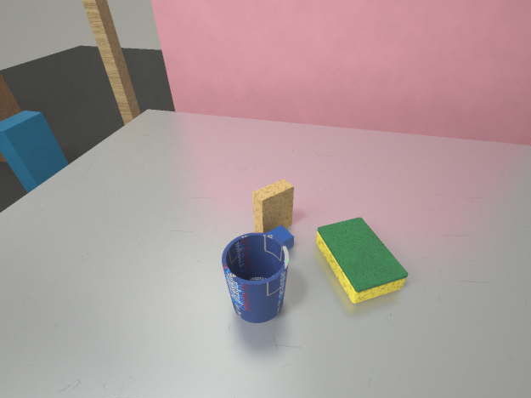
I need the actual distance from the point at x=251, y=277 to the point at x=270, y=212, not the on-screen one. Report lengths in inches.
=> 3.5
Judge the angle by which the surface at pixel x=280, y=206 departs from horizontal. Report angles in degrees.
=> 90
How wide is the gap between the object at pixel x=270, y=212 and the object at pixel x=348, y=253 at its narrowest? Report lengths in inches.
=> 1.8
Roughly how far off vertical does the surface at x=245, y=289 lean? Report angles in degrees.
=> 2
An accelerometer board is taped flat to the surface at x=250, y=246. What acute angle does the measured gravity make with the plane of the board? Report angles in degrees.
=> 3
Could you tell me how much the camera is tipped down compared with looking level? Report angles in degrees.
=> 39
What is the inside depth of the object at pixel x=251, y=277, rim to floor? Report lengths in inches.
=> 2.7
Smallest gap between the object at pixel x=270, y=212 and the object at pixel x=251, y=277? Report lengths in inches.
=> 2.4
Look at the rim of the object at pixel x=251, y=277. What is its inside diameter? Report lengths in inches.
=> 2.3
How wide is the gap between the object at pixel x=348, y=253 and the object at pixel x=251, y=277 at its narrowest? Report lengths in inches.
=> 2.7
